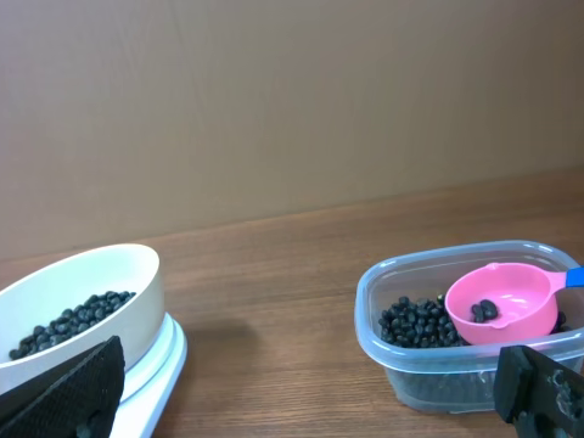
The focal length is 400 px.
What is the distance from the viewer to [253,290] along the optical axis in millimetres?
472

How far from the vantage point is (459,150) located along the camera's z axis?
0.57 metres

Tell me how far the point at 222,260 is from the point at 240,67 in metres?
0.27

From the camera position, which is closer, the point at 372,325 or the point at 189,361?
the point at 372,325

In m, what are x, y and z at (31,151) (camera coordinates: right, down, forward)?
(-0.423, -0.110, 0.664)

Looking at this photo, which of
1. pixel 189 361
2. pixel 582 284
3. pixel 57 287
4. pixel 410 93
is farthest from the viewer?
pixel 410 93

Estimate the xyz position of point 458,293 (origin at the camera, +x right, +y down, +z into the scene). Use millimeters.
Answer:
(130, 58, 299)

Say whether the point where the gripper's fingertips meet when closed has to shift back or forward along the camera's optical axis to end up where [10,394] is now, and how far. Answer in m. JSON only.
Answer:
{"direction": "back", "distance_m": 0.026}

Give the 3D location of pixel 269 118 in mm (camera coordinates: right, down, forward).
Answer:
(-32, -149, 589)

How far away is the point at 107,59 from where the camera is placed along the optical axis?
58.4 cm

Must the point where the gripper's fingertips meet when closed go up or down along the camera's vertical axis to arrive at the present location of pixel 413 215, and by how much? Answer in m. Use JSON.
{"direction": "up", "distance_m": 0.039}

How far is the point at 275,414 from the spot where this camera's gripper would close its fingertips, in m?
0.24

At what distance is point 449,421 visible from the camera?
0.26 m

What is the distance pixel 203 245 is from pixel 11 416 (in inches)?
22.19

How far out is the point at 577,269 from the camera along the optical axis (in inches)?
9.71

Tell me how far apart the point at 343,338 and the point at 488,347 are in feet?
0.51

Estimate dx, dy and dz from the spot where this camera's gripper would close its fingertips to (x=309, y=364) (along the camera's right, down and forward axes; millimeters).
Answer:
(10, 92, 249)

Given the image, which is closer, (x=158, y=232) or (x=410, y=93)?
(x=410, y=93)

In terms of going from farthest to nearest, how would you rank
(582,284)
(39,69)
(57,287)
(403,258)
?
(39,69), (57,287), (403,258), (582,284)

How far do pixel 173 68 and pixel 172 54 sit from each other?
2.0 centimetres

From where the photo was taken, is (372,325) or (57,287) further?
(57,287)

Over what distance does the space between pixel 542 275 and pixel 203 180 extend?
0.51m

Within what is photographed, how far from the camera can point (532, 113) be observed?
1.755ft

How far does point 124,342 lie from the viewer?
313mm

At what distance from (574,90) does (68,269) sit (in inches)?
26.22

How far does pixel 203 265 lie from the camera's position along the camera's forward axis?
1.828 ft

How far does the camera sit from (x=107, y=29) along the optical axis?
56.6 cm
